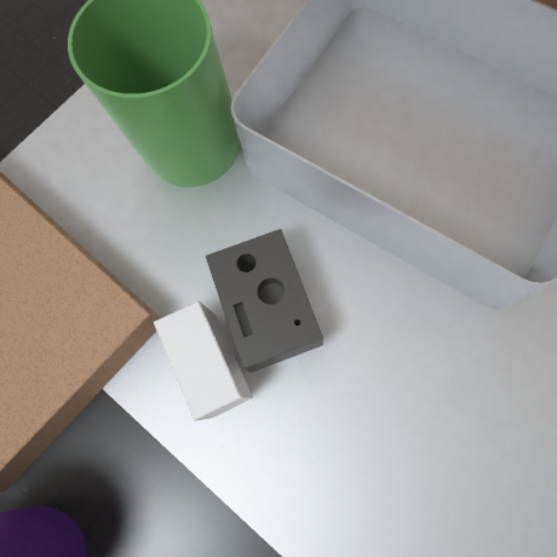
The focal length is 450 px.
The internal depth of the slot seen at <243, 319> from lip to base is 0.6 centimetres.
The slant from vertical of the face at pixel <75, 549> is 6 degrees.
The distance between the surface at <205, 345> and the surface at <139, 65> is 19.5 centimetres.
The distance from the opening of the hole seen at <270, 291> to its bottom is 1.3 centimetres.
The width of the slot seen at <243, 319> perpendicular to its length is 0.6 centimetres.
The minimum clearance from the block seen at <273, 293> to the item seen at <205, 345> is 0.6 centimetres.
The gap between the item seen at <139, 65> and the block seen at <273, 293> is 6.6 centimetres.
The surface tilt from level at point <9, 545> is 89 degrees.
